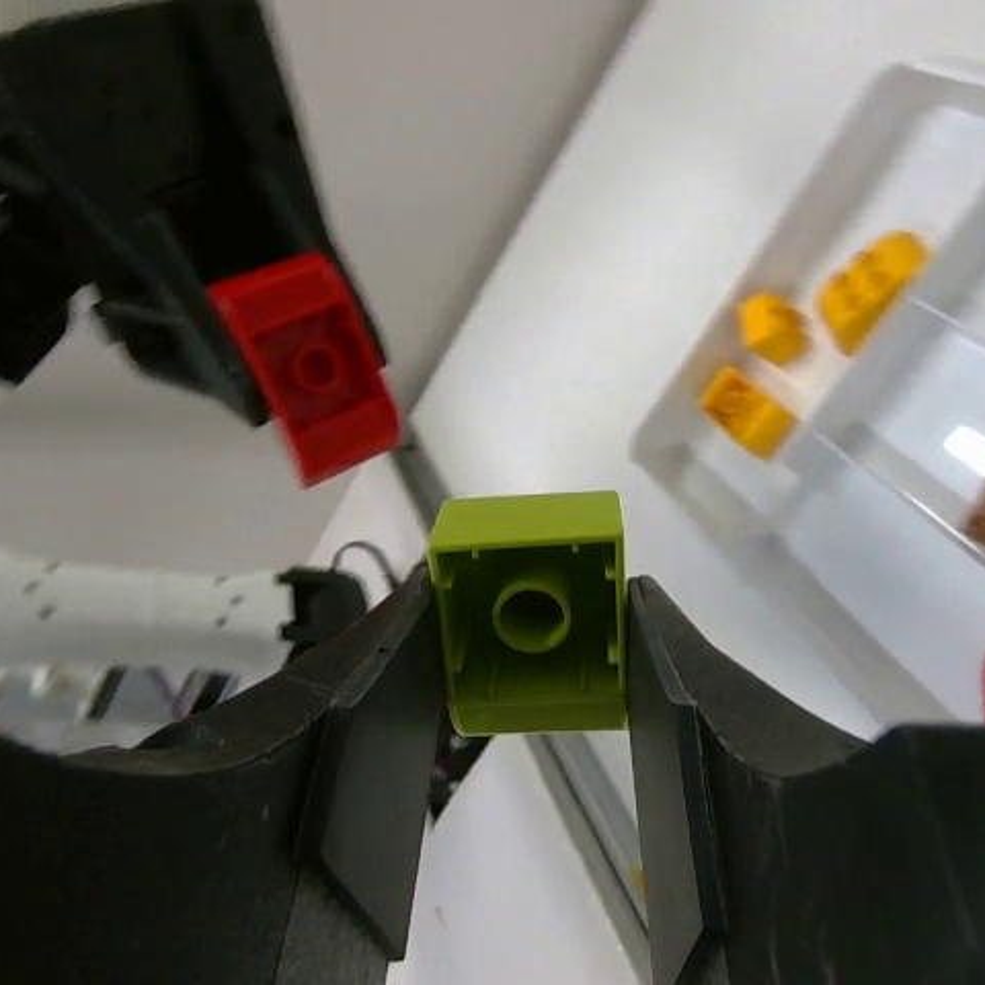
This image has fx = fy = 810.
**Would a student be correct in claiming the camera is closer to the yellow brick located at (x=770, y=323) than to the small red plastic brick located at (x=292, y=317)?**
No

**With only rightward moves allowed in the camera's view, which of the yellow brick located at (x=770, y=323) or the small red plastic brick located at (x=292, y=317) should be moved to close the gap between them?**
The small red plastic brick

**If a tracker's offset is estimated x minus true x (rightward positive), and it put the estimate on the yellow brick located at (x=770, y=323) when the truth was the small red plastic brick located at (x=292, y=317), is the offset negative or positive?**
Positive

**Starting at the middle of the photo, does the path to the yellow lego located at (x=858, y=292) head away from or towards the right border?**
Towards

